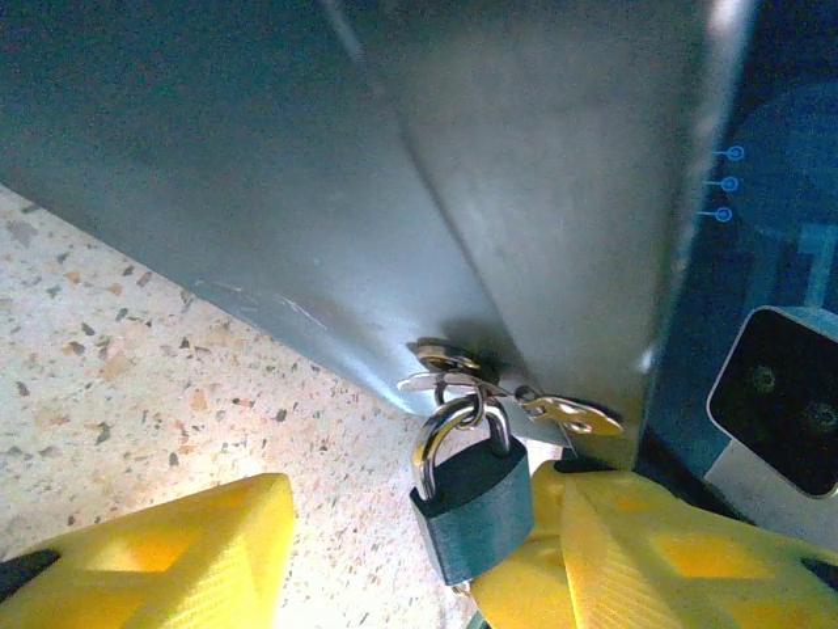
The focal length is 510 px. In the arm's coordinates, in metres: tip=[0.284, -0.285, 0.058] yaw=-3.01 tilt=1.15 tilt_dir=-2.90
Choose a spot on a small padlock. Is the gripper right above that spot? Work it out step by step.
Small padlock: pixel (474, 509)
Going straight down, the gripper lands at: (425, 501)
Error right in the picture ≈ 0.004 m
Error up in the picture ≈ -0.003 m
Picture right, in the arm's axes = (cos(yaw), sin(yaw)) = (cos(-3.01), sin(-3.01)) = (-0.991, -0.131)
Picture up, in the arm's axes = (-sin(yaw), cos(yaw)) = (0.131, -0.991)
Move = error right × picture right + error up × picture up = 0.004 × (-0.991, -0.131) + (-0.003) × (0.131, -0.991) = (-0.004, 0.002) m
Target = tip + move = (0.284, -0.285) + (-0.004, 0.002) = (0.280, -0.283) m
Distance to move = √((-0.004)² + 0.002²) = 0.004 m
Lined up (within 0.02 m)? 0.004 < 0.02, so yes
